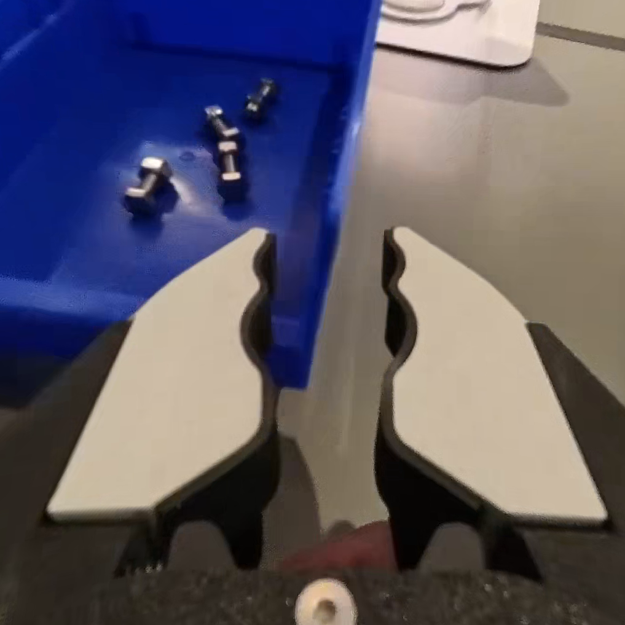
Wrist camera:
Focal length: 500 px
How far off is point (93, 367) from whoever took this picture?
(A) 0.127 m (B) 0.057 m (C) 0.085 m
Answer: C
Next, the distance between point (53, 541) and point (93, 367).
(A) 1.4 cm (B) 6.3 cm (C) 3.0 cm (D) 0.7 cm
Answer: C
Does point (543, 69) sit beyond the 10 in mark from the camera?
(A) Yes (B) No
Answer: A
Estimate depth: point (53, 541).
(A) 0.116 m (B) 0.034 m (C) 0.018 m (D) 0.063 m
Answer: D
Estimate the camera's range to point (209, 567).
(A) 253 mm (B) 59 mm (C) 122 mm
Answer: B
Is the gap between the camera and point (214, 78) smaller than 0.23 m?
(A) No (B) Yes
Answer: A
